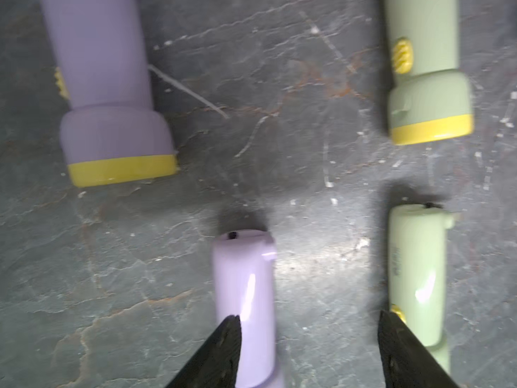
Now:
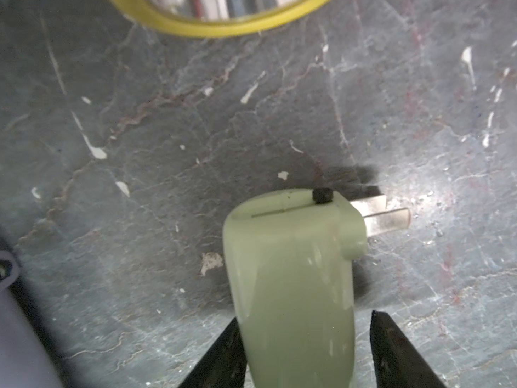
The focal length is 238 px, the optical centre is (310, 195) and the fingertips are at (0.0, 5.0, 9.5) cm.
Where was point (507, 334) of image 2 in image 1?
[501, 292]
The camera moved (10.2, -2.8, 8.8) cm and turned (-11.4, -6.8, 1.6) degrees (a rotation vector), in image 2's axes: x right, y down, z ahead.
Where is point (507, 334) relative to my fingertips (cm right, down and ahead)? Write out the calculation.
Same point in image 1: (501, 292)
Lens distortion: small
Without the rotation = (501, 292) rotated by (11.4, 6.8, -1.6) degrees = (541, 242)
Shift in y = 242 - 334 = -92 px
Pixels from centre = 242 - 195 = 47 px
Depth = (focal length * move down - pixels from centre * move ahead) / shift = (238 * (-2.8) - 47 * 8.8) / (-92) = (-666.4 - 413.6) / (-92) = -1080 / (-92) = 11.7 cm
Right of the camera ≈ 9.7 cm
Down from the camera ≈ 6.4 cm
Offset = (right, down, depth) - fingertips = (9.7, 6.4, 11.7) - (0.0, 5.0, 9.5) = (9.7, 1.4, 2.2) cm
Between the fingers? no
